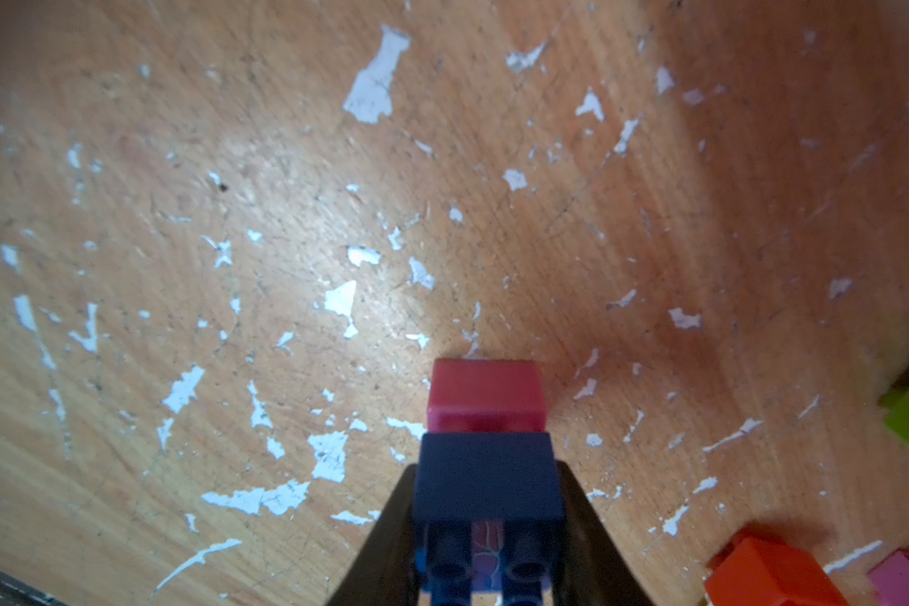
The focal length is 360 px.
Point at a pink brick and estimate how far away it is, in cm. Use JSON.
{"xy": [485, 395], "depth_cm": 9.7}
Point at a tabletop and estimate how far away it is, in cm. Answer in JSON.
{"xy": [262, 187], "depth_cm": 8.8}
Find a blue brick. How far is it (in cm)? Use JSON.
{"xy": [487, 490], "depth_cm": 7.7}
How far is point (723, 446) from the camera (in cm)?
12.8
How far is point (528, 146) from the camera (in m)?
0.086
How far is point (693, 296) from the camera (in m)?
0.104
